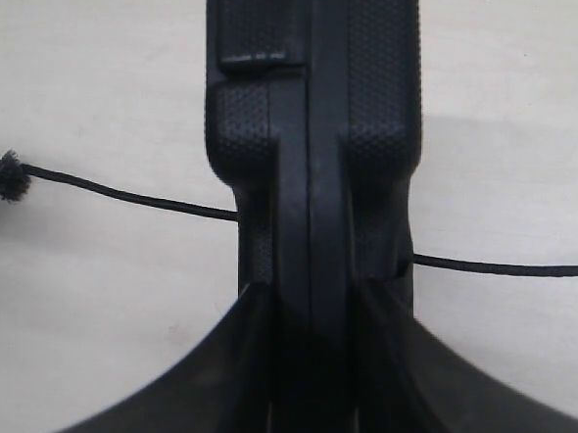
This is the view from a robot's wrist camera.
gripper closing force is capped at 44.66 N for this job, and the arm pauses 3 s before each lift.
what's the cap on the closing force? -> 44.66 N
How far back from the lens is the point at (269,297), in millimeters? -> 108 mm.
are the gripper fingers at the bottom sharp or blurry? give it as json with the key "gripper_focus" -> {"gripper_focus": "blurry"}
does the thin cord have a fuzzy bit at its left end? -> yes, there's a dark fuzzy tuft at the left end of the cord.
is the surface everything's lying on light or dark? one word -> light
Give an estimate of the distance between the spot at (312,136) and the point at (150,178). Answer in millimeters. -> 282 mm.
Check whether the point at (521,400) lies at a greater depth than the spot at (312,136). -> Nope.
